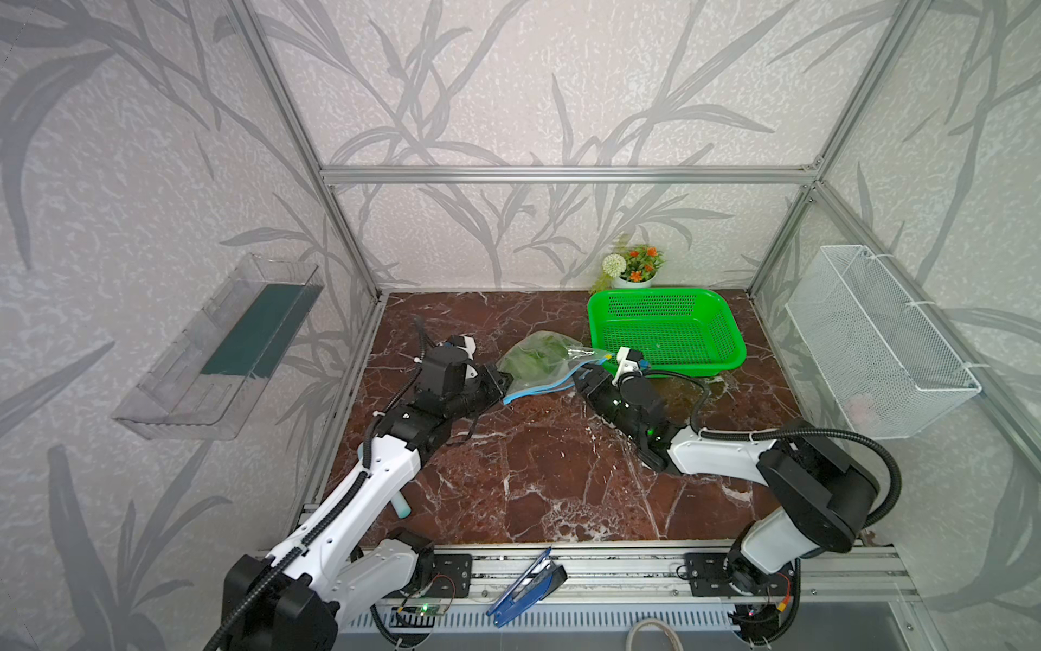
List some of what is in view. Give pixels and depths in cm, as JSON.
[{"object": "blue clip tool", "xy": [538, 579], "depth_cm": 72.4}, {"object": "small flower pot", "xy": [637, 267], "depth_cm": 109.1}, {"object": "white wire basket", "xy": [871, 369], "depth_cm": 80.8}]
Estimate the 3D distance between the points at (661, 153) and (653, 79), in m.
0.168
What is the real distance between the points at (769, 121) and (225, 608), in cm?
120.4
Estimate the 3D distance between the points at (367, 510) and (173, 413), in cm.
39.6
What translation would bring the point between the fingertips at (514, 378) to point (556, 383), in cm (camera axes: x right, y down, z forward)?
8.1, 1.1, 1.0
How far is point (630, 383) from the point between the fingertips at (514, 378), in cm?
23.2
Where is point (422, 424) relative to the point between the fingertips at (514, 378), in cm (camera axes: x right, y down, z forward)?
-10.9, 3.2, -23.3
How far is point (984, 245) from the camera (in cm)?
62.1
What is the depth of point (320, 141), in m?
0.908
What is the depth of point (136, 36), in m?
0.556
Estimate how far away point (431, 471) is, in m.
0.881
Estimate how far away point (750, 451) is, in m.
0.516
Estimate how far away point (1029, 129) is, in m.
0.567
